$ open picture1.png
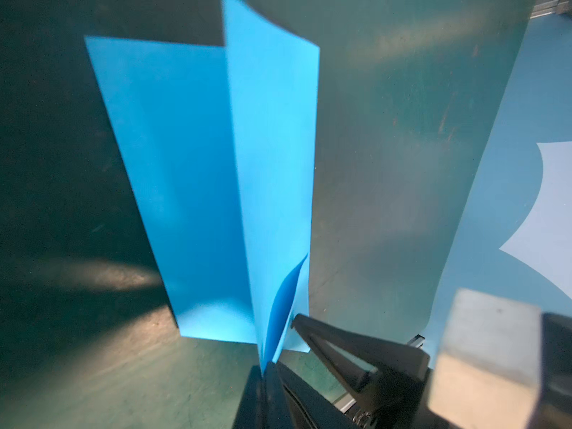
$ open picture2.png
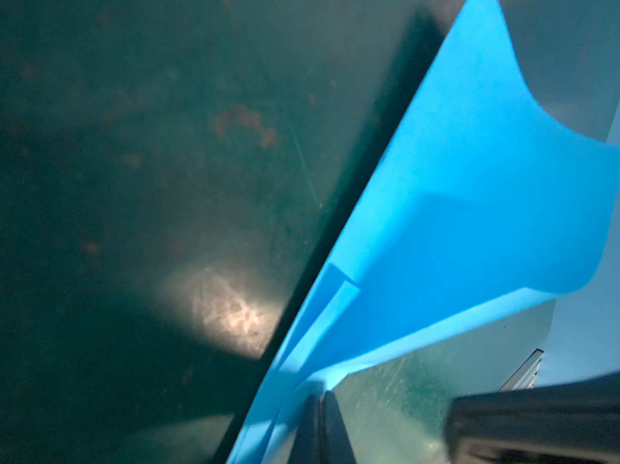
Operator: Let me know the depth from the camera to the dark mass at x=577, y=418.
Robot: 6.2 cm
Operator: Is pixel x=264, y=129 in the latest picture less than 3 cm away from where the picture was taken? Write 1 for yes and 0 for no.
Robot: 0
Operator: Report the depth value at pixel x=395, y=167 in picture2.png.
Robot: 8.7 cm
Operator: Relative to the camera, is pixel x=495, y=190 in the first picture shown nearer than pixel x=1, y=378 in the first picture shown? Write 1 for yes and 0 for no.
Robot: 0
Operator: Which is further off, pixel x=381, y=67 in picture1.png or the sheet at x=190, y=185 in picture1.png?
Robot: Pixel x=381, y=67 in picture1.png
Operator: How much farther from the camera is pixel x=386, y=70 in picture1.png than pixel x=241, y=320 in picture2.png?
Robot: 12.1 cm
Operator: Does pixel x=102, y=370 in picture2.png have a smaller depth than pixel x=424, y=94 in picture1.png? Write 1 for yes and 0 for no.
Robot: 1
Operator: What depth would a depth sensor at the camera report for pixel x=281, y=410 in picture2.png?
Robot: 8.2 cm
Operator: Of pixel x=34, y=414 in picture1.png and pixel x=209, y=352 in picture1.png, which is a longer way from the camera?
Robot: Pixel x=209, y=352 in picture1.png
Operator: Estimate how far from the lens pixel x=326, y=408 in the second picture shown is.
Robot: 7.9 cm
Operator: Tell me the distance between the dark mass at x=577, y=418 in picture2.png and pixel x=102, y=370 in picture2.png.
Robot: 11.2 cm
